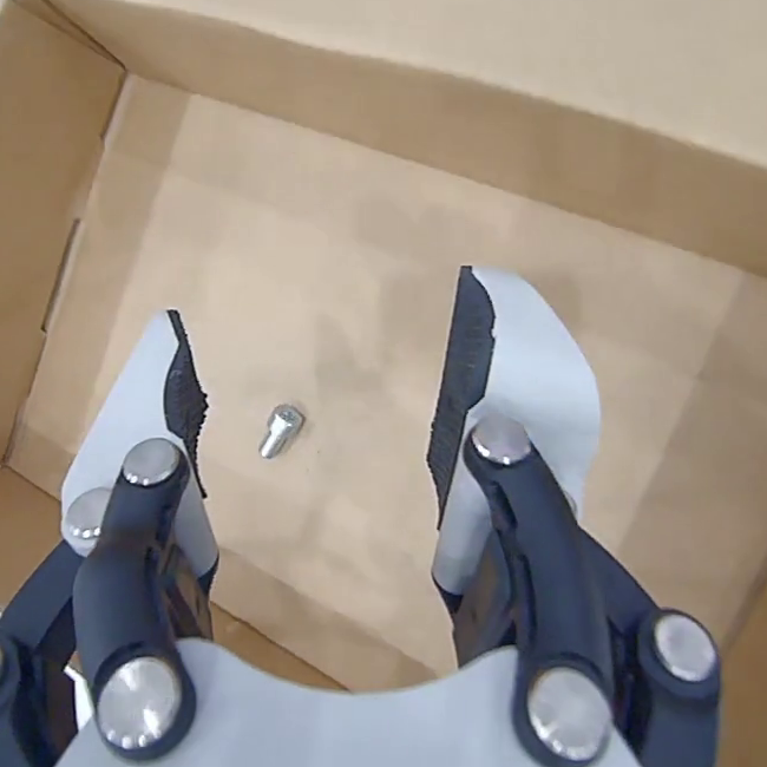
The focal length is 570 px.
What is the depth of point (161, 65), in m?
0.233
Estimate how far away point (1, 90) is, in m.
0.216
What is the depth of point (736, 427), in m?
0.179
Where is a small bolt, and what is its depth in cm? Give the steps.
Pixel: (279, 428)
Endpoints: (264, 458), (295, 406)
Span in the image = sqrt((295 - 264)^2 + (458 - 406)^2) = 61 px
Real span: about 2.5 cm
Distance from the camera = focal length * real span / span in the image = 570 * 2.5 / 61 = 23.4 cm
